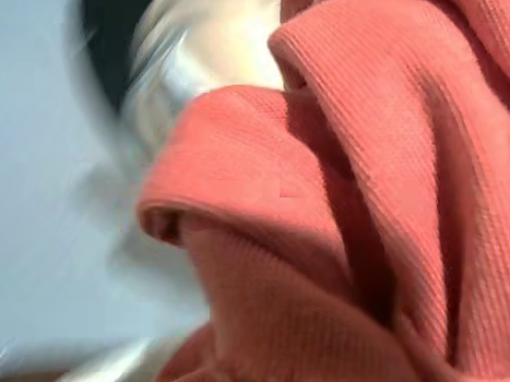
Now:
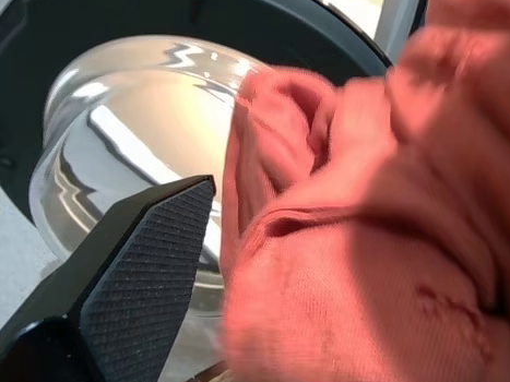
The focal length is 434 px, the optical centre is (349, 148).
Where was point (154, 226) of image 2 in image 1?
on the gripper
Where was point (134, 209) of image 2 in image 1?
on the gripper
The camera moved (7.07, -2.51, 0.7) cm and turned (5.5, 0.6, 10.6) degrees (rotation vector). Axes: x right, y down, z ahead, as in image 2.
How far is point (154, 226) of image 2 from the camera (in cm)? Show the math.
Same point in image 1: it moves with the camera, so can't triangulate
Estimated depth ≈ 8.1 cm
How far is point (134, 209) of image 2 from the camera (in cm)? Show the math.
Same point in image 1: it moves with the camera, so can't triangulate
Estimated depth ≈ 8.1 cm
